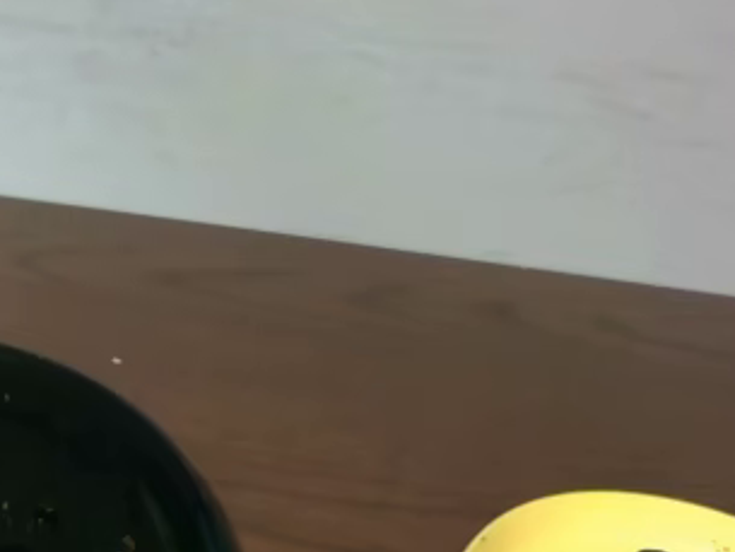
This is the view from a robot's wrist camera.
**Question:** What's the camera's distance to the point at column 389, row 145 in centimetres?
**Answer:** 58.9 centimeters

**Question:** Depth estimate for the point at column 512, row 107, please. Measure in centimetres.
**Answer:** 58.0 centimeters

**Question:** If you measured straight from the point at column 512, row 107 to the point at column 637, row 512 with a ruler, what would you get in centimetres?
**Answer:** 31.8 centimeters

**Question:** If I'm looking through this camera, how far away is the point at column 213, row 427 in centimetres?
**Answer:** 38.6 centimeters

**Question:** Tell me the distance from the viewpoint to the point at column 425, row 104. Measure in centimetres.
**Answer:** 57.7 centimeters

